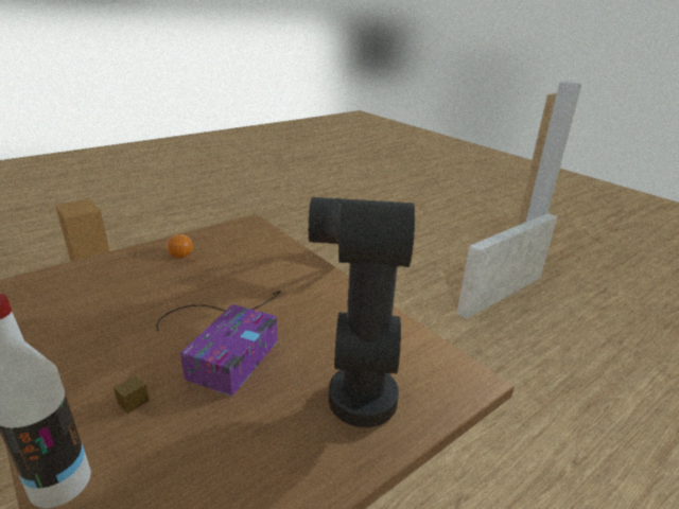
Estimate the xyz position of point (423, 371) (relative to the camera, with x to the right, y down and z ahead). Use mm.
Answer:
(155, 216, 874)

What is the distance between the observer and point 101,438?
72.1 centimetres

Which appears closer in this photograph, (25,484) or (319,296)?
(25,484)

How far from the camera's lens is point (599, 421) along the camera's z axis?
192.3cm

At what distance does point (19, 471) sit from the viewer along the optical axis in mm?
593

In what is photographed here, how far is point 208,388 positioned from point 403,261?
1.406 ft

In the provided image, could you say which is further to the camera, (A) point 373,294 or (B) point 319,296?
(B) point 319,296

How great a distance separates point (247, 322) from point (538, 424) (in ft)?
4.941

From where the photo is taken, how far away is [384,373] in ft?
2.472

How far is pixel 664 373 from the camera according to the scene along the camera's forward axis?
2187 mm

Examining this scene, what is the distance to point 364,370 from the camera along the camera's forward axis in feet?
2.382

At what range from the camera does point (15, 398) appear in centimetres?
53.5

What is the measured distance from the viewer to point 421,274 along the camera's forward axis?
2.905m

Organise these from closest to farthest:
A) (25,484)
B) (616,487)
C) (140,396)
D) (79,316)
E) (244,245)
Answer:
(25,484) → (140,396) → (79,316) → (244,245) → (616,487)

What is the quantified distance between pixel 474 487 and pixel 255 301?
1.128m

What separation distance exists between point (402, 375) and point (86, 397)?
0.542 metres

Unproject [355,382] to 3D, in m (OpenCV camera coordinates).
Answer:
(0.026, 0.200, 0.742)
